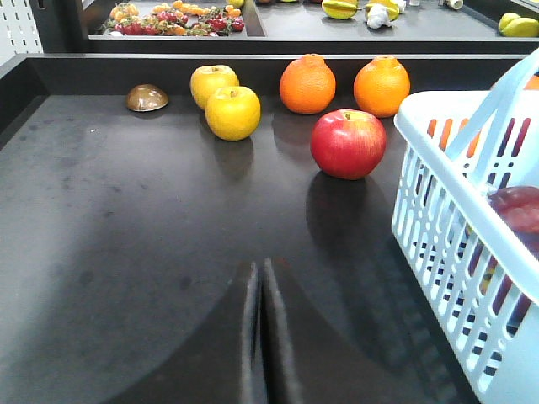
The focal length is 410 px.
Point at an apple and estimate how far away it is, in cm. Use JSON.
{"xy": [349, 136], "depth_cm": 50.8}
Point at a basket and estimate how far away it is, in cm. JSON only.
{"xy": [465, 268], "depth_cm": 30.3}
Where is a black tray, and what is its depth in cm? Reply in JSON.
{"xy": [136, 215], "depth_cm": 48.2}
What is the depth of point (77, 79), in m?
0.742
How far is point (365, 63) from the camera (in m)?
0.771
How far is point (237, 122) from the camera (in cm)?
60.2
